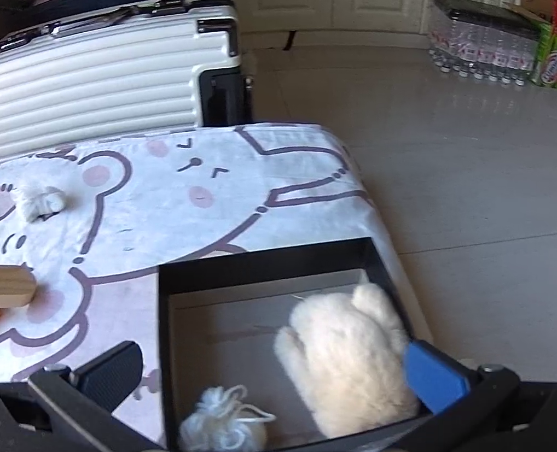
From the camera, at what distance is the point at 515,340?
21.66 inches

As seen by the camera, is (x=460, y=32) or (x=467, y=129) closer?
(x=467, y=129)

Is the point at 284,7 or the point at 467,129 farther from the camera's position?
the point at 284,7

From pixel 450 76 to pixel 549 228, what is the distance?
748mm

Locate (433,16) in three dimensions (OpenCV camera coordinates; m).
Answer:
(0.560, -0.766, 1.266)

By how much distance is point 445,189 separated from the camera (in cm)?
80.9

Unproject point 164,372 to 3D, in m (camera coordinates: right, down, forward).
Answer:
(-0.089, 0.113, 0.294)

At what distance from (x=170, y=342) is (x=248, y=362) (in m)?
0.074

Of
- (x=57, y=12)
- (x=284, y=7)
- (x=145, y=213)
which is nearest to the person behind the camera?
(x=145, y=213)

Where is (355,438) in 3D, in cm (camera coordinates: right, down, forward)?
(5.3, 14.4, 24.6)

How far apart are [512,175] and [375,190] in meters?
0.374

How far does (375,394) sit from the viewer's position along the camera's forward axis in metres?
0.259

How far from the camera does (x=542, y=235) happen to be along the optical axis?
0.713 metres

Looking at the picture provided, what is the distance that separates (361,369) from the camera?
0.893ft

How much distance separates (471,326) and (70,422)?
24.62 inches

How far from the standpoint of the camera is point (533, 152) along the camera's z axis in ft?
3.072

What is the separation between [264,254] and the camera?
0.363m

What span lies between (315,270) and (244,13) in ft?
3.874

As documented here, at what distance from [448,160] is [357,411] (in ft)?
2.514

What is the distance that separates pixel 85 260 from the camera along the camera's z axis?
44.0 centimetres

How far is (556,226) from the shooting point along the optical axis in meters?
0.735

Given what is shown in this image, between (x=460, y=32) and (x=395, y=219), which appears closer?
(x=395, y=219)

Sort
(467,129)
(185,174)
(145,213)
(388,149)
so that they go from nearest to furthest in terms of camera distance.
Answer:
1. (145,213)
2. (185,174)
3. (388,149)
4. (467,129)
